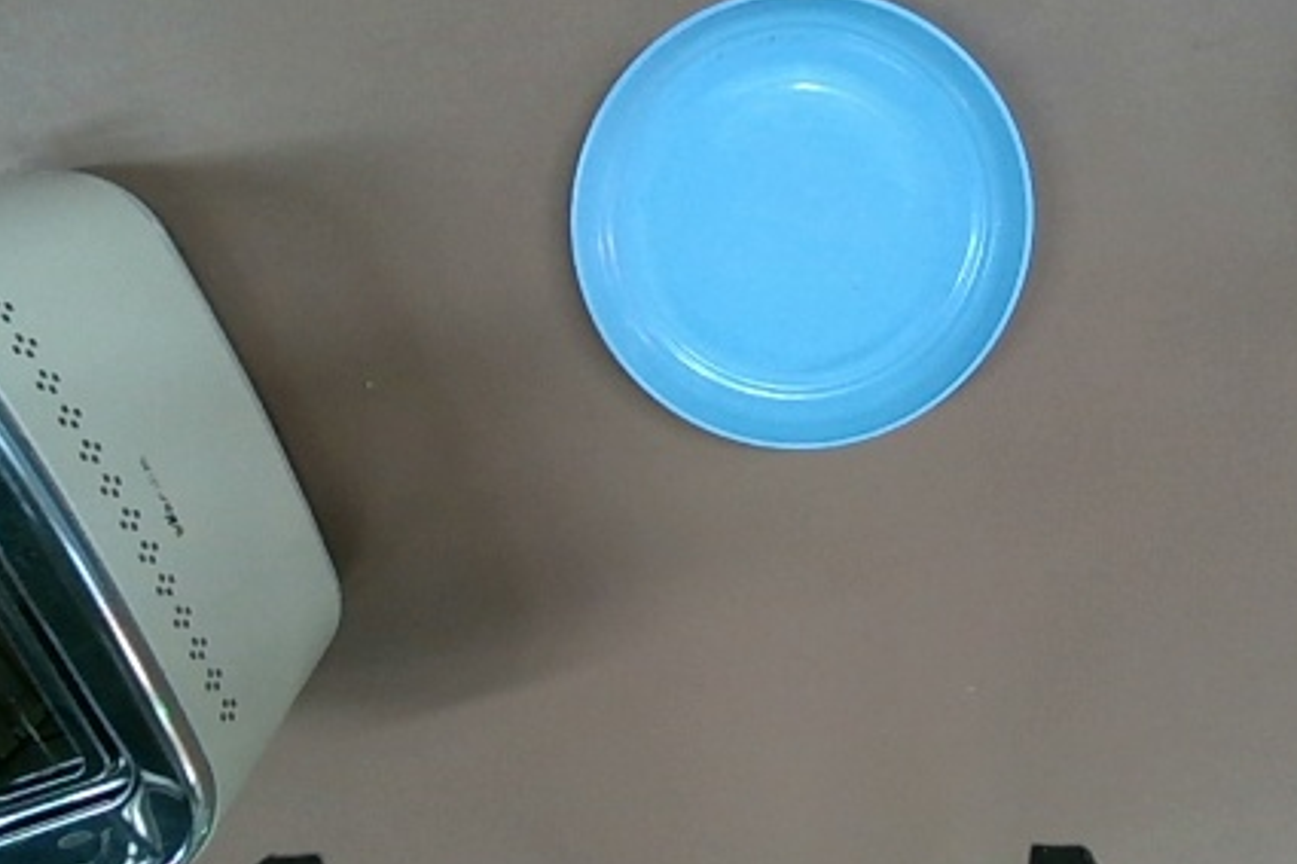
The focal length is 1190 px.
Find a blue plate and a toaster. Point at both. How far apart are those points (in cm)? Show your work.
Blue plate: pixel (801, 184), depth: about 51.7 cm
Toaster: pixel (56, 581), depth: about 37.5 cm
Offset across the image: about 28.8 cm
Depth offset = 51.7 - 37.5 = 14.2 cm
Straight-line distance = sqrt(offset across the image^2 + depth offset^2) = sqrt(28.8^2 + 14.2^2) = 32.1 cm
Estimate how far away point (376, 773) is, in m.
0.609
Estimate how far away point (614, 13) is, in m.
0.498
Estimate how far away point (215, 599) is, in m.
0.440
